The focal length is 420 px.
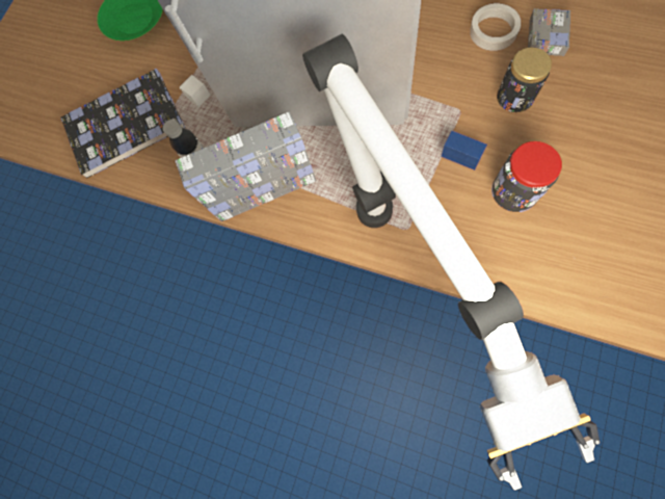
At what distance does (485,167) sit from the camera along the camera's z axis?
83.5 centimetres

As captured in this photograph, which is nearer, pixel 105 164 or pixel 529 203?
pixel 529 203

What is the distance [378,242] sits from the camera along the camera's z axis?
0.82m

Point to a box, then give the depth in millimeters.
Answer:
[247, 168], 723 millimeters

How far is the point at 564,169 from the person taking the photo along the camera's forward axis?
2.678 feet

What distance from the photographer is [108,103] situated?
95.4cm

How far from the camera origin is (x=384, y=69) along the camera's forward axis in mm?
715

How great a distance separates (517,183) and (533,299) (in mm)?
214

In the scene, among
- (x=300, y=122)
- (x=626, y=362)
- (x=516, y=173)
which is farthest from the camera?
(x=626, y=362)

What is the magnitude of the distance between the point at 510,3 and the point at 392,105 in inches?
15.75

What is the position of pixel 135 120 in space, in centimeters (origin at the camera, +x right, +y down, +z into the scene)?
(-43.6, -28.6, 93.4)

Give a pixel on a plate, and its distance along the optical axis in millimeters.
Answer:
(128, 18), 1034 millimeters

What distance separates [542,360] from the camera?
1604 mm

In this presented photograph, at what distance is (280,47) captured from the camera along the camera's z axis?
678 millimetres

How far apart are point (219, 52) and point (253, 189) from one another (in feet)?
0.78

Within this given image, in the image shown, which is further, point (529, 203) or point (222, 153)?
point (529, 203)

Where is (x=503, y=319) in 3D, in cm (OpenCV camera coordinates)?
(20.7, 8.5, 51.1)

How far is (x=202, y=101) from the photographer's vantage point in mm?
942

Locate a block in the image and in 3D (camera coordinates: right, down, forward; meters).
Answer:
(463,150), at (0.248, -0.188, 0.798)

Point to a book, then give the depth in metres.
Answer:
[120,123], 0.936 metres

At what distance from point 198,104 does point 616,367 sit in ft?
5.50
